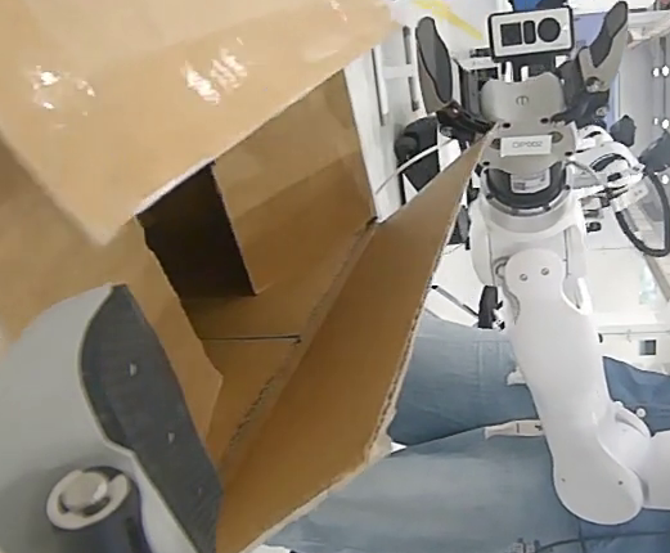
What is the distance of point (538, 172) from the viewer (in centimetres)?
42.9

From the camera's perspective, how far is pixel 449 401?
93.0cm

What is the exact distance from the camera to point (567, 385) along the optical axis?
21.84 inches

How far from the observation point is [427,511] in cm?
86.0

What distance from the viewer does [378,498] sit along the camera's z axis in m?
0.885

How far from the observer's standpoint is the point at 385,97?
3317 mm

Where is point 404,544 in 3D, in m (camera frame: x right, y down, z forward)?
(0.097, 0.390, 0.879)

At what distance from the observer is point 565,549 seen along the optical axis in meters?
0.796

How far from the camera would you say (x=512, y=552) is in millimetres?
829

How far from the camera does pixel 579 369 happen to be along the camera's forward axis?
21.47 inches
